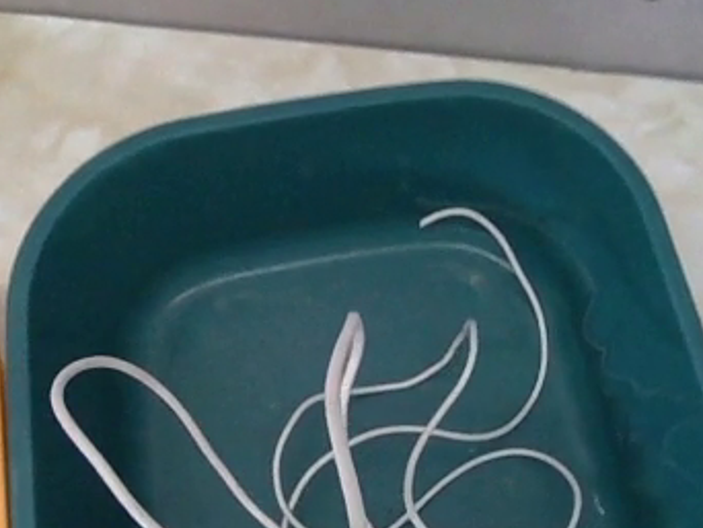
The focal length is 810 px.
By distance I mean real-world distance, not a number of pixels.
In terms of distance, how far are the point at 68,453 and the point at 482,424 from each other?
0.120 m

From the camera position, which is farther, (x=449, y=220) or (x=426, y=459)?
(x=449, y=220)

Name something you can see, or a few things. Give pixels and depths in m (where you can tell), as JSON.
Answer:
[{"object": "teal tray", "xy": [667, 387], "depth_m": 0.201}, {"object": "white cable", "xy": [340, 411]}]

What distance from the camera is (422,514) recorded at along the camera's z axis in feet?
0.764

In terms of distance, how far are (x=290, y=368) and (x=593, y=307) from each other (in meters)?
0.093

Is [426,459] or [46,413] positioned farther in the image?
[426,459]

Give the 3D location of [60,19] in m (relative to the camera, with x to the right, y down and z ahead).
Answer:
(-0.109, -0.091, 0.316)

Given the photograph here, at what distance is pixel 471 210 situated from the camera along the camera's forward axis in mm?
260

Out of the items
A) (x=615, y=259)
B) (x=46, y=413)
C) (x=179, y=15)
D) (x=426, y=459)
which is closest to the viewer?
(x=46, y=413)

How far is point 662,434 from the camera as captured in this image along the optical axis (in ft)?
0.673

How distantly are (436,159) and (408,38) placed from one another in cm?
8.2

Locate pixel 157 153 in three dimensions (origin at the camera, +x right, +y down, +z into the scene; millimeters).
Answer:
(-51, -28, 216)

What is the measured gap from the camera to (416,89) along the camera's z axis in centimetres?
22.2

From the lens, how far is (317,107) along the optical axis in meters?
0.219

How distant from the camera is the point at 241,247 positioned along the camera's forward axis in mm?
260

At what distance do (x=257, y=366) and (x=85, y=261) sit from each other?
0.206 ft

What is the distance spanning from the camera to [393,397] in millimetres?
248

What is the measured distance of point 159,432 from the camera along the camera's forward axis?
242 millimetres
